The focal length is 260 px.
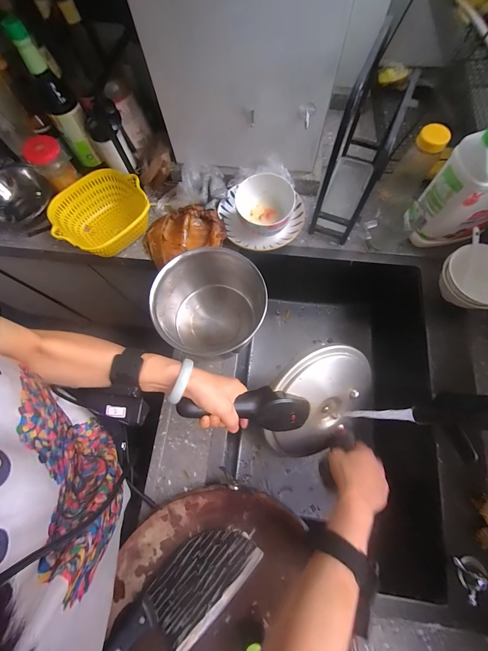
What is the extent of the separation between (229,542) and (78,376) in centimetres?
31.0

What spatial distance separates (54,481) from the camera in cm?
22.1

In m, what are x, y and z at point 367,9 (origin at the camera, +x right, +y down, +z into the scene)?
(0.248, -0.633, 0.526)

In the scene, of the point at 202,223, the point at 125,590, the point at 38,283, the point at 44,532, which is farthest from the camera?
the point at 38,283

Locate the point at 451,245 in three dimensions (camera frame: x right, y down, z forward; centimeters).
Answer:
(41.2, -15.9, 52.0)

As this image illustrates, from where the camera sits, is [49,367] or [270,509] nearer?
[49,367]

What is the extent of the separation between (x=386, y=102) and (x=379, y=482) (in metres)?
0.82

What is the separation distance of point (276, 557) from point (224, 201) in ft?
2.07

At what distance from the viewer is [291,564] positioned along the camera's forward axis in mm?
365

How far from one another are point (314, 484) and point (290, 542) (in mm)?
297

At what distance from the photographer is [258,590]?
1.188ft

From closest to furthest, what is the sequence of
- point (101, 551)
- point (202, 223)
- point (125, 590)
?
point (101, 551)
point (125, 590)
point (202, 223)

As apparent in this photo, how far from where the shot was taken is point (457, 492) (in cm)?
43.7

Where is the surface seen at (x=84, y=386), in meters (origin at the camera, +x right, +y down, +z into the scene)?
(-0.211, 0.081, 0.349)

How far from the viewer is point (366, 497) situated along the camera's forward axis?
32.9cm

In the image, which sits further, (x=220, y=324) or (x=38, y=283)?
(x=38, y=283)

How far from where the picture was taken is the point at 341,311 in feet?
2.42

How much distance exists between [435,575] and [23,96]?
1178mm

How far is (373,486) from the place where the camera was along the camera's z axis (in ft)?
1.14

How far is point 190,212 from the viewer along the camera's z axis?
55.7 cm

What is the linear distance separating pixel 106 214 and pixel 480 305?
77.8cm

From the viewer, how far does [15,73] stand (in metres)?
0.54

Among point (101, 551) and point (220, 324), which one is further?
point (220, 324)
